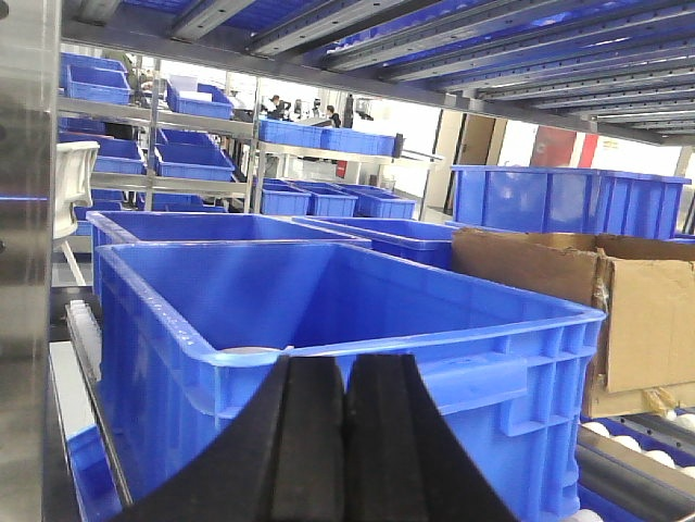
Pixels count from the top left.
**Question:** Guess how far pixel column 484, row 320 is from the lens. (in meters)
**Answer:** 0.520 metres

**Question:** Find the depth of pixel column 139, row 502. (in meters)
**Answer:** 0.069 metres

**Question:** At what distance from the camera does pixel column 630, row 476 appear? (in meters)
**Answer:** 0.502 metres

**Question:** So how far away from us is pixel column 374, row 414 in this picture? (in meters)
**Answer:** 0.093 metres

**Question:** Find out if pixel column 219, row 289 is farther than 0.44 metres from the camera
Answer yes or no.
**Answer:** yes

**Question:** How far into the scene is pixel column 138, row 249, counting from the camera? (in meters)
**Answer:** 0.641 metres

